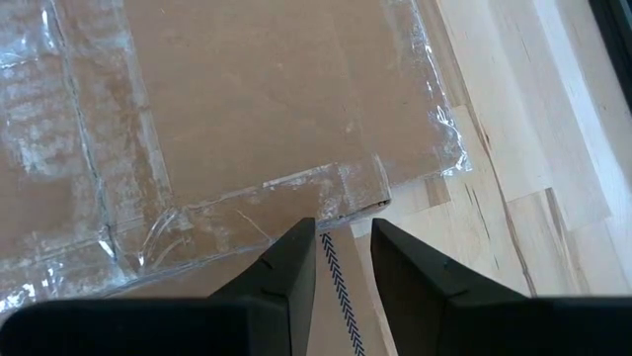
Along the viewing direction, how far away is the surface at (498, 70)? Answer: Approximately 26 cm.
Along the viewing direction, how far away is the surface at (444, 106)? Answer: Approximately 25 cm.
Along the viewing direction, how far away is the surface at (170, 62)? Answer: Approximately 12 cm.
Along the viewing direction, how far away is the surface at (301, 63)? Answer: Approximately 13 cm.
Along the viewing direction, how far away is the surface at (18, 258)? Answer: Approximately 11 cm.
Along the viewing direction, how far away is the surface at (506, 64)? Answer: Approximately 26 cm.
